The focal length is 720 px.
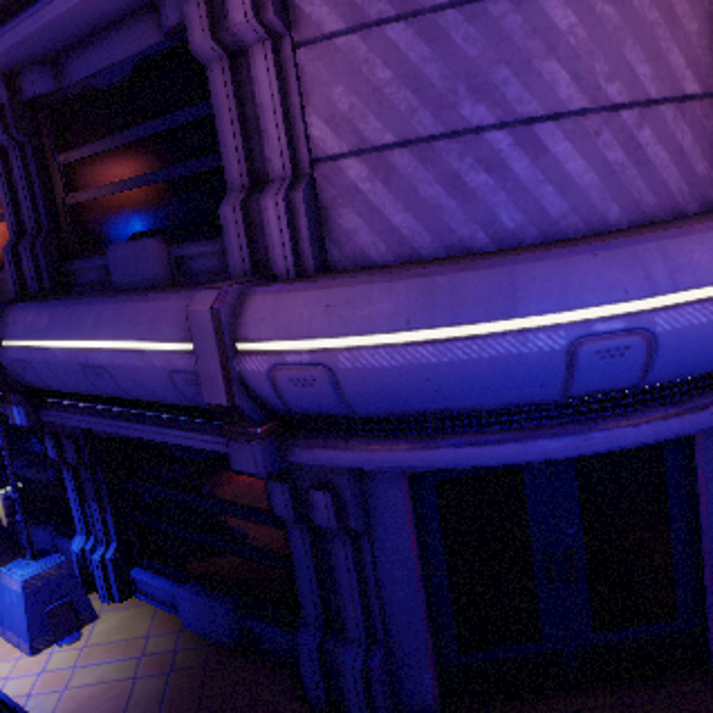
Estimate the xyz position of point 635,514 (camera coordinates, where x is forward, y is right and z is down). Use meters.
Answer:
(7.53, 2.78, 1.58)

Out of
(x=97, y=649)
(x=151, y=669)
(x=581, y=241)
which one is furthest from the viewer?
(x=97, y=649)

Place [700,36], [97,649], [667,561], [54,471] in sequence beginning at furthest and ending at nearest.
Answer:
[54,471]
[97,649]
[667,561]
[700,36]

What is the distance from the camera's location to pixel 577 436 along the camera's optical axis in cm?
587

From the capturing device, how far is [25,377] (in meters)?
9.17

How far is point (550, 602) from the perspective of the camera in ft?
24.9

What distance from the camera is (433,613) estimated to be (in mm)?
7499

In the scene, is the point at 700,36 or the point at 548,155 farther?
the point at 700,36

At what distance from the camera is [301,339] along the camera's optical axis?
5.81 meters

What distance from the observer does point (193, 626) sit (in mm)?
9590

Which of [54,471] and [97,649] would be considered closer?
[97,649]

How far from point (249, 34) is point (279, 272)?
2094mm

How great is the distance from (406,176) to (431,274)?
3.61ft

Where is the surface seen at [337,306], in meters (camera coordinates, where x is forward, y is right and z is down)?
(5.69, -0.17, -0.41)

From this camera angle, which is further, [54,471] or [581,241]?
[54,471]

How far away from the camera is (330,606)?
7.74m

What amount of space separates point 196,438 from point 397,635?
2875mm

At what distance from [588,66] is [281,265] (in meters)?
3.04

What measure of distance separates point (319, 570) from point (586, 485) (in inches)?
113

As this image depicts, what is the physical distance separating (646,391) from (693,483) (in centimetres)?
201

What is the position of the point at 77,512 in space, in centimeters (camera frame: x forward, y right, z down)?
(1089, -435, 240)

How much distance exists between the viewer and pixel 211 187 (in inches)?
305

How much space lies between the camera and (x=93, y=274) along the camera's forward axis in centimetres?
931
